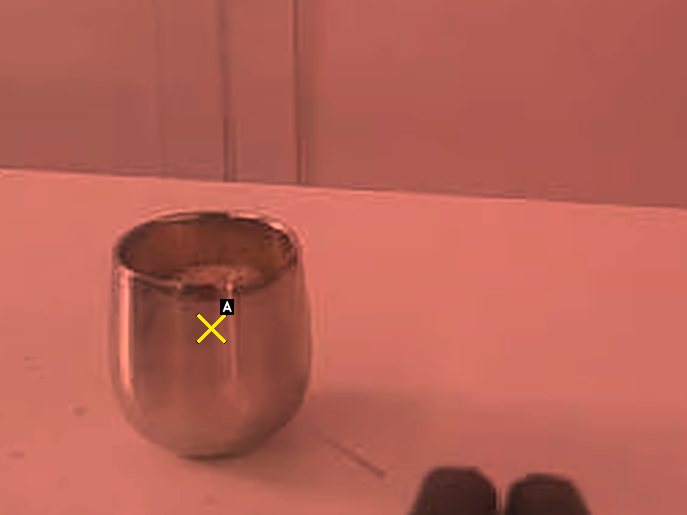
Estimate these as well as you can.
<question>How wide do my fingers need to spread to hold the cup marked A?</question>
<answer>2.9 in</answer>
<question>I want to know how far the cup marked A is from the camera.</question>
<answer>19.4 in</answer>
